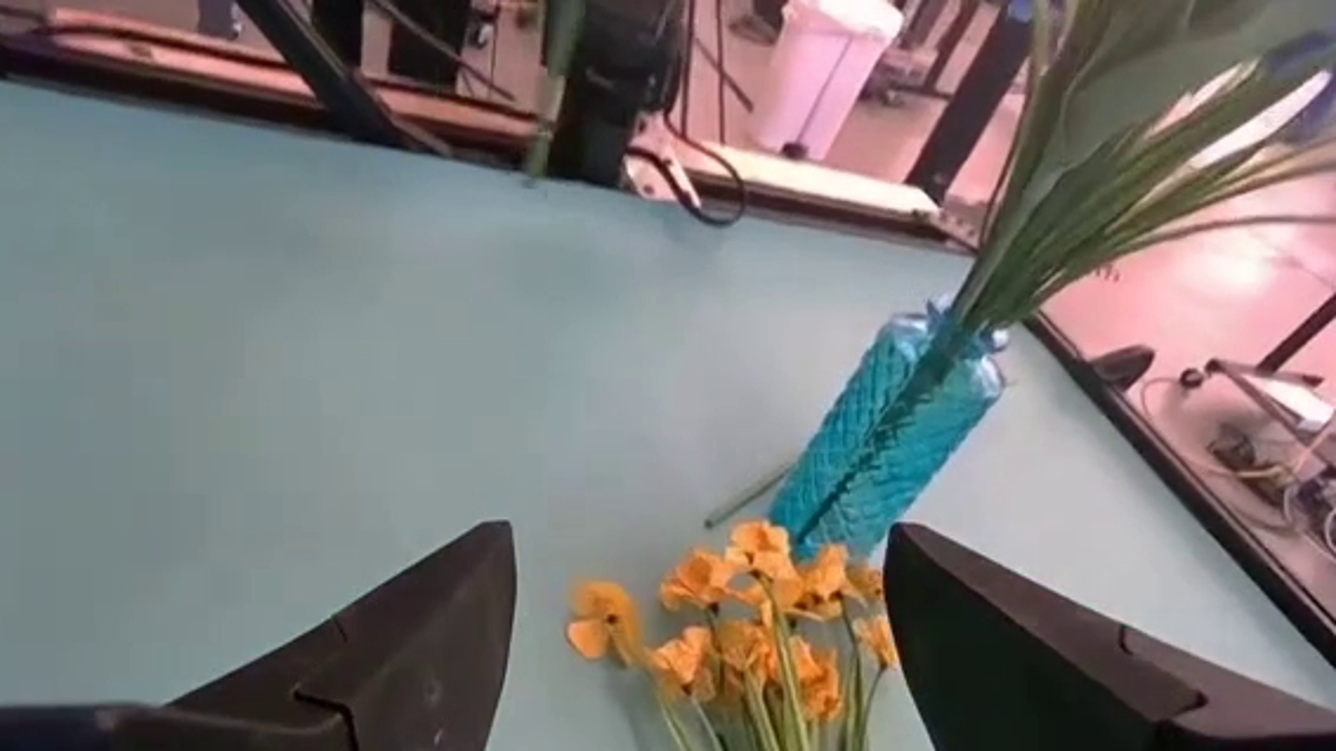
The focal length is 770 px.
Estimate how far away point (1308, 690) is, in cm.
41.1
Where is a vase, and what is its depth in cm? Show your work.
Location: (924, 388)
Opposite edges: (836, 403), (937, 468)
Span in pixels = sqrt((937 - 836)**2 + (468 - 403)**2) = 120 px
Real span ~ 5.2 cm
Depth = focal length * real span / span in pixels = 770 * 5.2 / 120 = 33.4 cm
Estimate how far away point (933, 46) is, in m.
3.737
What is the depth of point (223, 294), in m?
0.373
